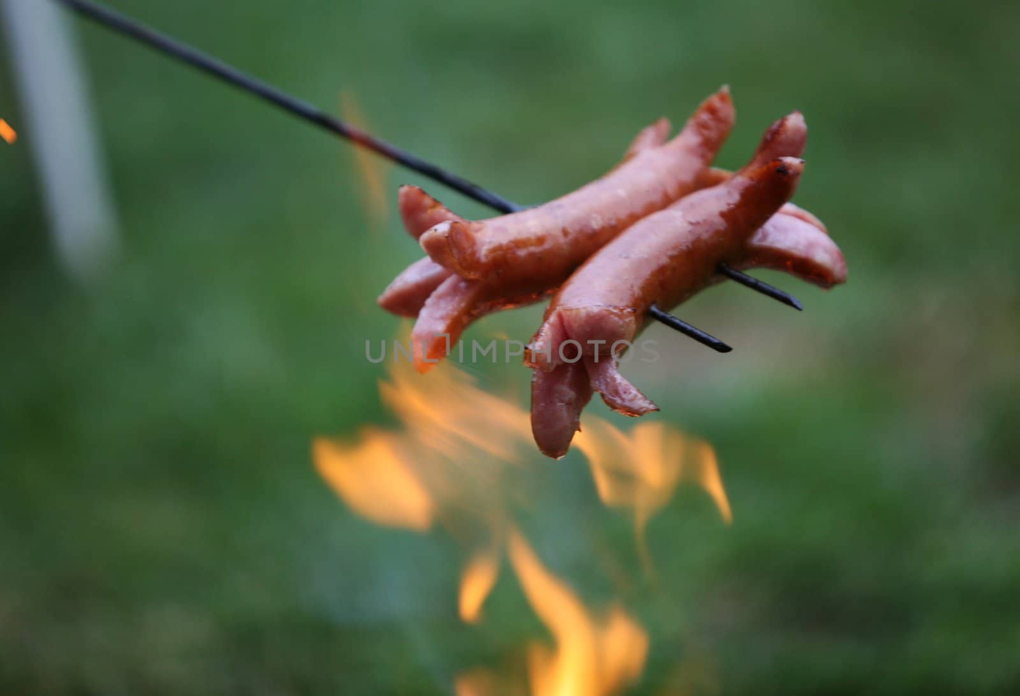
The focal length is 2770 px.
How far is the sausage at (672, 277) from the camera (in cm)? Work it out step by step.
Edge pixels: (742, 170), (559, 458)
Real size ~ 10.7 cm
Size in the image = sqrt((742 - 559)**2 + (458 - 170)**2) = 341 px
Distance from the camera = focal length * real size / size in the image = 2770 * 10.7 / 341 = 86.9 cm
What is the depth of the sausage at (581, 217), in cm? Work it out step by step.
Edge pixels: (380, 303), (730, 98)
Real size ~ 13.0 cm
Size in the image = sqrt((730 - 380)**2 + (303 - 98)**2) = 406 px
Distance from the camera = focal length * real size / size in the image = 2770 * 13.0 / 406 = 88.7 cm
